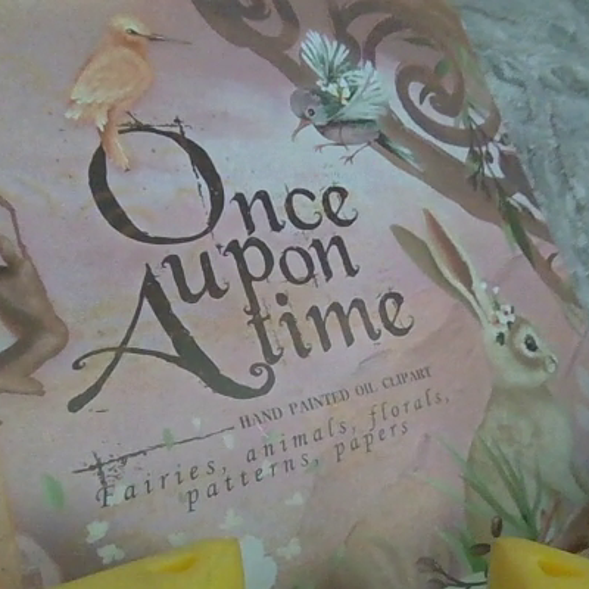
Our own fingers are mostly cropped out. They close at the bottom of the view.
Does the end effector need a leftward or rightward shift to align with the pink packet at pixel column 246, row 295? Easy: left.
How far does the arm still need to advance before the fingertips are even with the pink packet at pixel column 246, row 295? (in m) The pink packet at pixel column 246, row 295 is 0.03 m ahead.
